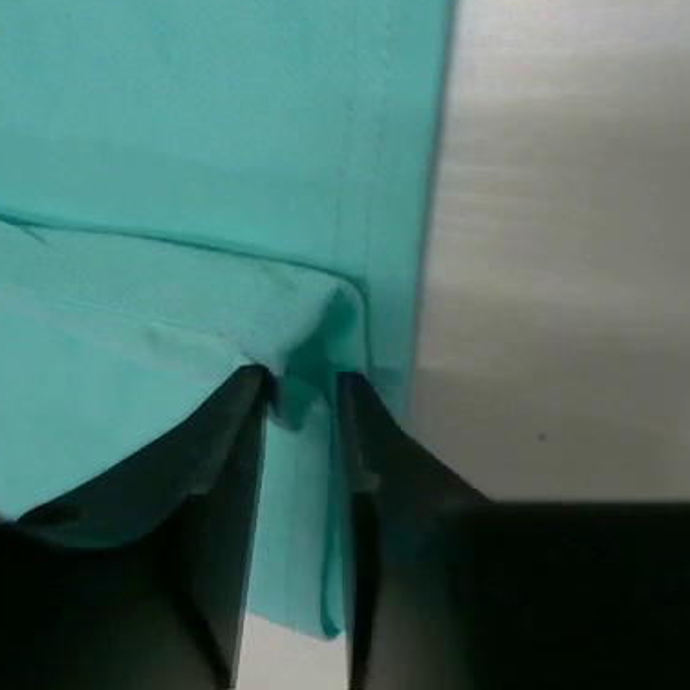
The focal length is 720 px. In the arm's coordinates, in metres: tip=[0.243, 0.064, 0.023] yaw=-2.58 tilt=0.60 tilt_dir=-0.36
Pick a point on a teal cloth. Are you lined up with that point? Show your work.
Teal cloth: pixel (183, 52)
Spot straight below the gripper: (306, 379)
Error right in the image ≈ -0.029 m
Error up in the image ≈ 0.064 m
Image right, in the arm's axes = (cos(yaw), sin(yaw)) = (cos(-2.58), sin(-2.58)) = (-0.846, -0.533)
Image up, in the arm's axes = (-sin(yaw), cos(yaw)) = (0.533, -0.846)
Move = error right × image right + error up × image up = -0.029 × (-0.846, -0.533) + 0.064 × (0.533, -0.846) = (0.059, -0.039) m
Target = tip + move = (0.243, 0.064) + (0.059, -0.039) = (0.302, 0.025) m
Length of the move = √(0.059² + (-0.039)²) = 0.071 m
Lined up (within 0.02 m)? 0.071 ≥ 0.02, so no
